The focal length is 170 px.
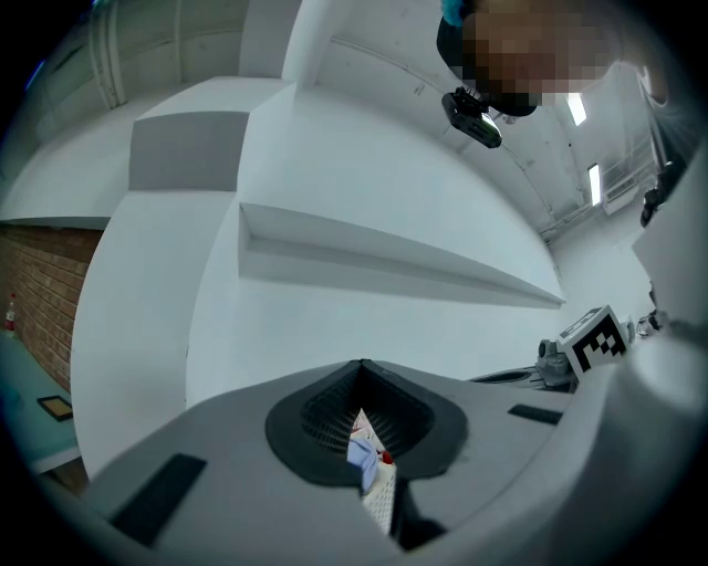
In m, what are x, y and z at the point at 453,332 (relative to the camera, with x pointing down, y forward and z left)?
(0.234, 0.672, -0.437)

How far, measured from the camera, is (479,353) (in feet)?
2.29

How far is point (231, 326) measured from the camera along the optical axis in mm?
387

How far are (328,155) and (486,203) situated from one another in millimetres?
1282

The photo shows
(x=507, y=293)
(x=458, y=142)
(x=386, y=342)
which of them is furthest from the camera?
(x=458, y=142)

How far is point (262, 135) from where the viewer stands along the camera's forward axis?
1.177 ft

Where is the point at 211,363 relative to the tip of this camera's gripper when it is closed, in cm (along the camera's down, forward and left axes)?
(12.4, 16.0, 31.4)

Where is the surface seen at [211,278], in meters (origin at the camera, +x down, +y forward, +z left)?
(-0.004, 0.280, 0.292)

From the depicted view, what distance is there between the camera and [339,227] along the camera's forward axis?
0.47 metres

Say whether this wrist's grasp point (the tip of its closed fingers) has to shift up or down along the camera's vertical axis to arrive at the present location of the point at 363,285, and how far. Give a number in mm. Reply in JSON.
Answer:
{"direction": "up", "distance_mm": 33}

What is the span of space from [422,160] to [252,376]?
1284 mm

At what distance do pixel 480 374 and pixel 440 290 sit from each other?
1.608 feet

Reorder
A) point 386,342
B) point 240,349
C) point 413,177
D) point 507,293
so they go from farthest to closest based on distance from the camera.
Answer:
1. point 507,293
2. point 413,177
3. point 386,342
4. point 240,349

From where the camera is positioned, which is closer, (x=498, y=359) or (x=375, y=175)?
(x=375, y=175)

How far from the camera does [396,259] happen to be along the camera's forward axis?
66.1 centimetres

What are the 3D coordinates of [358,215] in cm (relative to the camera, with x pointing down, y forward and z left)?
(-19.4, 47.8, -1.1)

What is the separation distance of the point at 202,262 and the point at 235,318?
0.21 m

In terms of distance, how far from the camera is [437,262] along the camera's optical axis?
2.244 feet

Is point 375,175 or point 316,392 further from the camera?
point 375,175

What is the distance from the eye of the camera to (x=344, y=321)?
0.52 meters

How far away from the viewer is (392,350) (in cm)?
53.9

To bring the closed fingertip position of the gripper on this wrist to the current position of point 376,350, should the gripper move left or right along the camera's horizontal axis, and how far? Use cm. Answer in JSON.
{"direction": "right", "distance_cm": 6.2}

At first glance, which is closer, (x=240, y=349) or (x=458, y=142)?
(x=240, y=349)

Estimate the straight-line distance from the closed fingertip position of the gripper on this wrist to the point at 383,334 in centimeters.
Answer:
46.6

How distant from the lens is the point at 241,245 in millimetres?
427

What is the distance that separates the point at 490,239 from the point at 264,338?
1210mm

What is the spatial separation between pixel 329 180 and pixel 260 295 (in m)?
0.41
